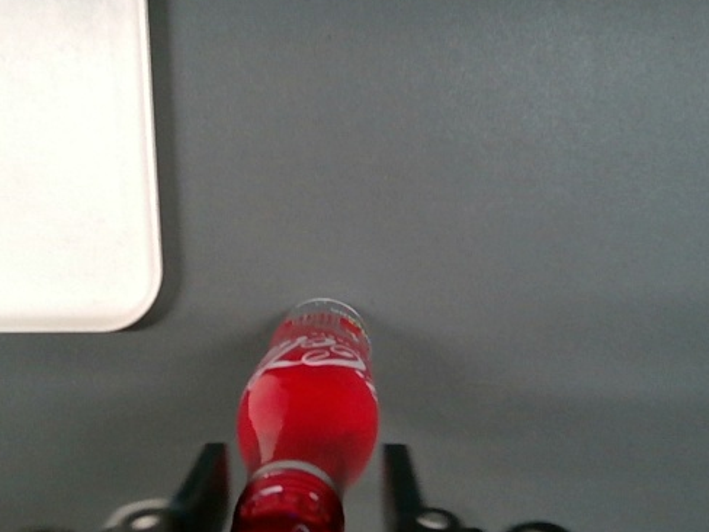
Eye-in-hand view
3D dist the spot at (x=600, y=265) to the spot at (x=135, y=526): 0.272 m
depth at the spot at (x=105, y=105): 0.287 m
the spot at (x=651, y=76) z-depth: 0.294 m
depth to the spot at (x=320, y=127): 0.292 m
